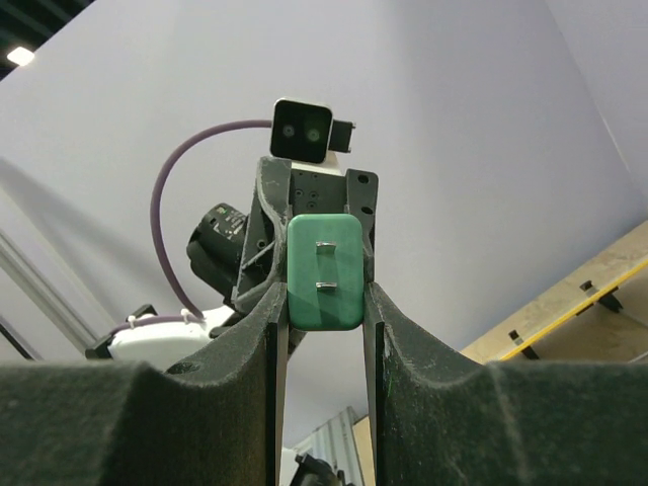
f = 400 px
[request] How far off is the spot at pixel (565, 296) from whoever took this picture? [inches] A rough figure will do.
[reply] 28 in.
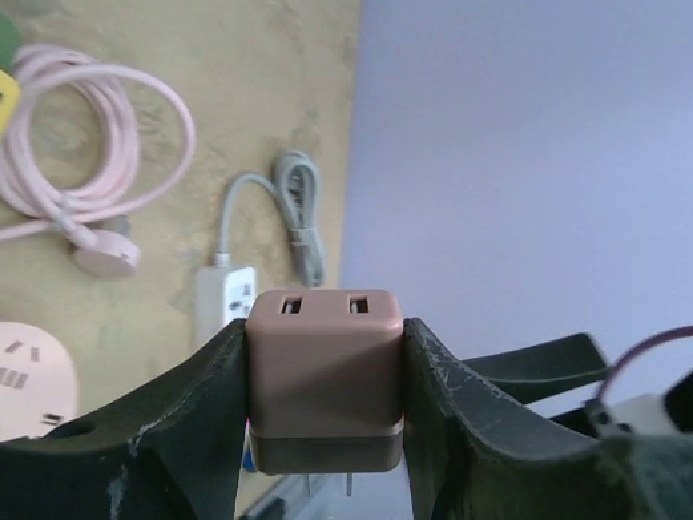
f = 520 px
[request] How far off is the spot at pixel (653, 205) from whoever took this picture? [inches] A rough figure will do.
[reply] 26 in.
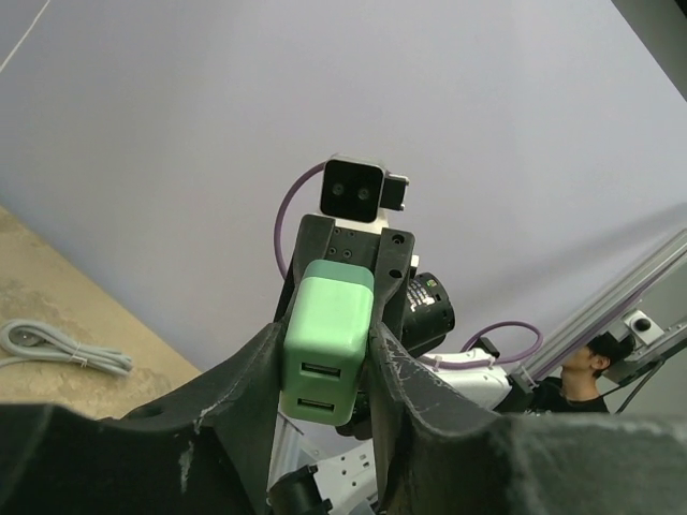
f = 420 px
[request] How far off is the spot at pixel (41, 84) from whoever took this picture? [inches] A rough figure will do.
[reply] 27 in.
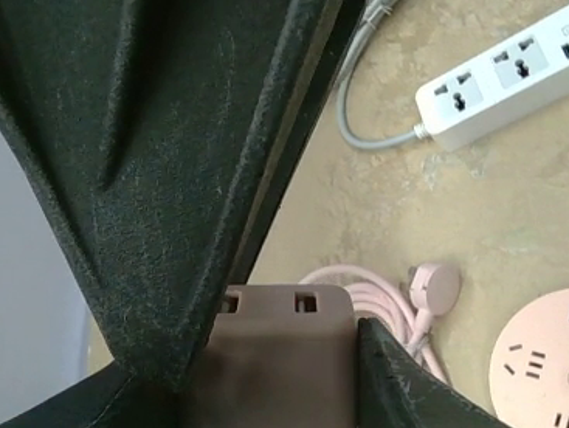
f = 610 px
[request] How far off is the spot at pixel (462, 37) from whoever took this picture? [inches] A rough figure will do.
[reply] 20 in.
